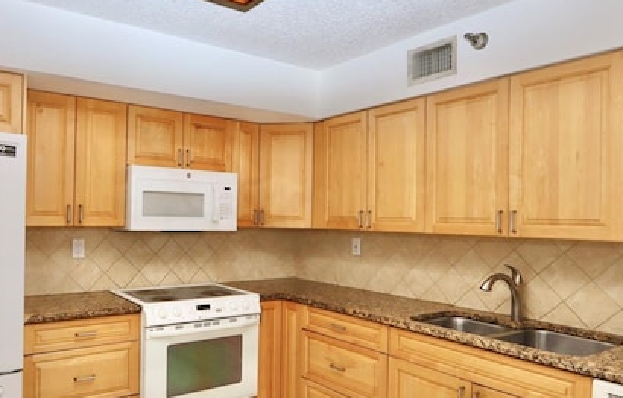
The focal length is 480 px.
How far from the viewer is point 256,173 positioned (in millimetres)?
3371

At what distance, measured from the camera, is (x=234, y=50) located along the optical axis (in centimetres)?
294

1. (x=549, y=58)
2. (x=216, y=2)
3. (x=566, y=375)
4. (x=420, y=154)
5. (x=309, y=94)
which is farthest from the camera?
(x=309, y=94)

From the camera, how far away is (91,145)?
2642 millimetres

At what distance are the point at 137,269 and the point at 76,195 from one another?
2.40 ft

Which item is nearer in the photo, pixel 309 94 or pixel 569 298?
pixel 569 298

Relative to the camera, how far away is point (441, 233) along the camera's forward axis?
265 cm

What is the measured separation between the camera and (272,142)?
342 centimetres

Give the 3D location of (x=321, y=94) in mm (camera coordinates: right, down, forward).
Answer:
(51, -706, 3377)

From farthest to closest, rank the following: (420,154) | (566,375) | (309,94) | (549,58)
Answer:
(309,94), (420,154), (549,58), (566,375)

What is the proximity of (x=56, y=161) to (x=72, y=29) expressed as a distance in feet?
2.29

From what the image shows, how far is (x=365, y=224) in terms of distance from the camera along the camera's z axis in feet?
9.94

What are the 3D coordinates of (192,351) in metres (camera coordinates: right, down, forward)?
(-0.69, 0.87, 2.66)

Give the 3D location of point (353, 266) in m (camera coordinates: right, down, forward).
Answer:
(0.28, 0.49, 3.51)

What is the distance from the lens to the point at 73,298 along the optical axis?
2653 millimetres

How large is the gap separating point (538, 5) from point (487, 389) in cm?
168

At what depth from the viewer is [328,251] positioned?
3.72 meters

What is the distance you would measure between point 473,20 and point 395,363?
5.72ft

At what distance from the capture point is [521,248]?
2.66m

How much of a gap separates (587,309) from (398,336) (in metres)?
0.86

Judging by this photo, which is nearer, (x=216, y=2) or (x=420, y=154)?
(x=216, y=2)

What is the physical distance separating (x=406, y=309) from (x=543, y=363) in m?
0.90

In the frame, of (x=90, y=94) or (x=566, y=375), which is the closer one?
(x=566, y=375)
